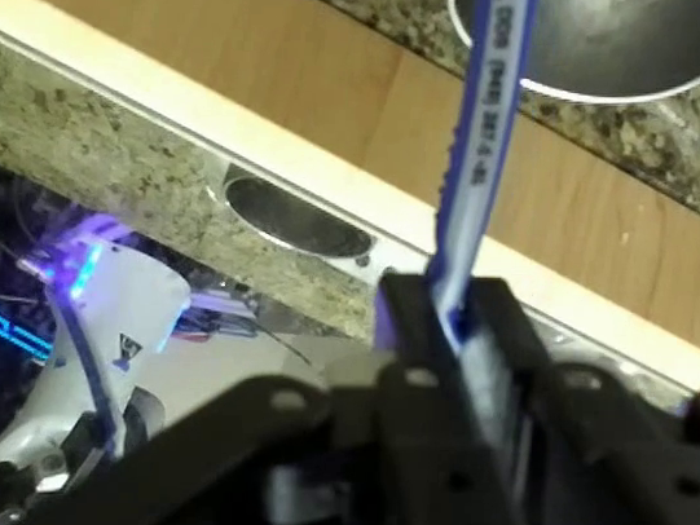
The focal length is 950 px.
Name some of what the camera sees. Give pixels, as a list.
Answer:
- toothbrush (507, 4)

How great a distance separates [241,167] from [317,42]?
5.2cm

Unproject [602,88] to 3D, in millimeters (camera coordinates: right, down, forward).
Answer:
(75, -53, 290)

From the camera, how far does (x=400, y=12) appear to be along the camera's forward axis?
1.144ft

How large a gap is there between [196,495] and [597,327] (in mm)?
285

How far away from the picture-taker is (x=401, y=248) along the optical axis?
0.354 meters

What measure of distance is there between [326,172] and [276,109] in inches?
1.11

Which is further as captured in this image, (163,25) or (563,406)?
(163,25)

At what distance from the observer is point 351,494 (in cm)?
12.4

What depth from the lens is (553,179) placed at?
0.358 meters

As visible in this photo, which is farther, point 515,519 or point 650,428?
point 650,428

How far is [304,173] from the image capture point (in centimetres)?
32.8

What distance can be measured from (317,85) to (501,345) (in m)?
0.198

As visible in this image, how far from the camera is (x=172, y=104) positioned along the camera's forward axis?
314 mm

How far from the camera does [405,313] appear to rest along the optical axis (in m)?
0.154

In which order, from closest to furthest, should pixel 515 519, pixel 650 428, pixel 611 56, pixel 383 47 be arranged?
1. pixel 515 519
2. pixel 650 428
3. pixel 611 56
4. pixel 383 47

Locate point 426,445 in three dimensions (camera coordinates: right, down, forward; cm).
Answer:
(0.8, 2.0, 10.6)

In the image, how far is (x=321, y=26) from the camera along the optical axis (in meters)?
0.333
